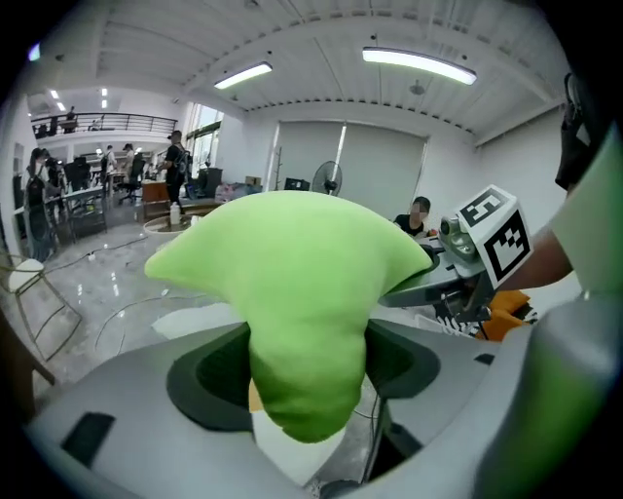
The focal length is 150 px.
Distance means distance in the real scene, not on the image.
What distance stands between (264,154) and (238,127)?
4.896 feet

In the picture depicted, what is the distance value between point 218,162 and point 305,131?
3.02 metres

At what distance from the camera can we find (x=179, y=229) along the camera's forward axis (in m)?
0.96

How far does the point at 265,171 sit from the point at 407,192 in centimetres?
332.6

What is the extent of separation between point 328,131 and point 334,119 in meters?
0.29

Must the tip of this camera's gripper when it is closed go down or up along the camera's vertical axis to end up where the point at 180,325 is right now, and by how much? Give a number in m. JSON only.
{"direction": "down", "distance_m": 0.299}

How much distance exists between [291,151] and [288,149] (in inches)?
4.04

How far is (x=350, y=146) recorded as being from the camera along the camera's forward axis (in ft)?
8.70

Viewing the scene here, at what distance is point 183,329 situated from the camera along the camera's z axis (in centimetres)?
51.4

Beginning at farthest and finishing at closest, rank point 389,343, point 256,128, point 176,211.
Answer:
point 256,128
point 176,211
point 389,343

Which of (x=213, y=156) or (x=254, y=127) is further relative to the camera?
(x=213, y=156)

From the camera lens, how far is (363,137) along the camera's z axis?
248.8 cm

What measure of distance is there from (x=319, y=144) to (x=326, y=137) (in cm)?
21.6

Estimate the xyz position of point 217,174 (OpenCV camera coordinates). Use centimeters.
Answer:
(-250.7, -215.3, 352.4)

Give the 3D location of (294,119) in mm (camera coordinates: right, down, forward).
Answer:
(-277, -3130, 2799)

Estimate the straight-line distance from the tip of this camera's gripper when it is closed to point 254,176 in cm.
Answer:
425.5

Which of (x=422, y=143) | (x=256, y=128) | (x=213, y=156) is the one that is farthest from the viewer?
(x=213, y=156)

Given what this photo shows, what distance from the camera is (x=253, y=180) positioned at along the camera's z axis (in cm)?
354.2

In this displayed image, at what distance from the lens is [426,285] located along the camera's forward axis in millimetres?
111

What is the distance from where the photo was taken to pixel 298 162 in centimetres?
318.6

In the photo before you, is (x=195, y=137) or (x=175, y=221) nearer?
(x=175, y=221)

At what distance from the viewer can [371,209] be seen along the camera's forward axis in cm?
287.6

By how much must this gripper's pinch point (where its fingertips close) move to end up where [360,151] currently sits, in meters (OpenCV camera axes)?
(1.126, -2.121, 2.503)

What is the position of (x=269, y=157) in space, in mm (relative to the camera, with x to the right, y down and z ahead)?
(-933, -2361, 3286)

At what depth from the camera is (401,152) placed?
2.29m

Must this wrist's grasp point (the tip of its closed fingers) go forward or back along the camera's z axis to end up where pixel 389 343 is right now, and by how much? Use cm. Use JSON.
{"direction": "back", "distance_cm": 3.6}

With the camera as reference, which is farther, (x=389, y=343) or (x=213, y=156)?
(x=213, y=156)
